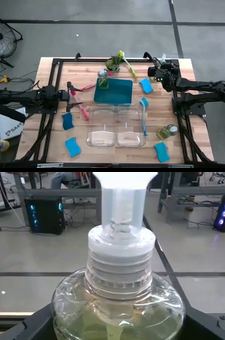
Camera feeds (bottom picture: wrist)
The soap bottle seen at (116, 312) sits 72 millimeters from the camera.
To line the gripper up with the soap bottle seen at (116, 312), it needs to move 4 millimeters to the left.
